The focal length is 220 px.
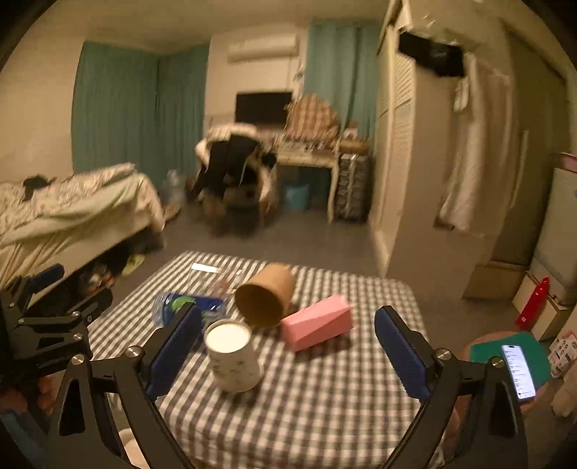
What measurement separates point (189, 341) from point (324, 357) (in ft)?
0.825

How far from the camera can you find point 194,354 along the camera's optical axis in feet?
0.900

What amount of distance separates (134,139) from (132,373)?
364.5 centimetres

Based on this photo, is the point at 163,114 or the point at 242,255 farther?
the point at 163,114

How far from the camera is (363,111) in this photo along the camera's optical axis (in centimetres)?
214.4

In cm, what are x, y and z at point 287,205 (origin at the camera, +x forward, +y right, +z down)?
(254.6, -1.2, -33.4)

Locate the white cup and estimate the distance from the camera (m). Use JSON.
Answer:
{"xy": [233, 357], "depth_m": 0.207}

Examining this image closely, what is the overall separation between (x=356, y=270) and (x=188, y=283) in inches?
49.02

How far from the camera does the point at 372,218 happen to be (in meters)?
2.053

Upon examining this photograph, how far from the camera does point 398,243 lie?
109.3 cm

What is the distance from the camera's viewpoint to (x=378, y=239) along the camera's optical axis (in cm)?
167.6

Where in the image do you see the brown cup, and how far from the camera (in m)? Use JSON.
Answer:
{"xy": [265, 300], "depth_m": 0.380}

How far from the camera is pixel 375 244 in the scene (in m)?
1.729

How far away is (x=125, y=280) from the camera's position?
116.1 cm

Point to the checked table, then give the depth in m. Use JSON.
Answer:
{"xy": [325, 406], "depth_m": 0.210}

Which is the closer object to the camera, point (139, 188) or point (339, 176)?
point (139, 188)

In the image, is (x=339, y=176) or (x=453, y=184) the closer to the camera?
(x=453, y=184)

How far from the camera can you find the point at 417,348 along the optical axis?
70 mm

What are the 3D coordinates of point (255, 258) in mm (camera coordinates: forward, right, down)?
(1561, -233, 169)

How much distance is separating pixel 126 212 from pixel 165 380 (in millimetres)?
1500
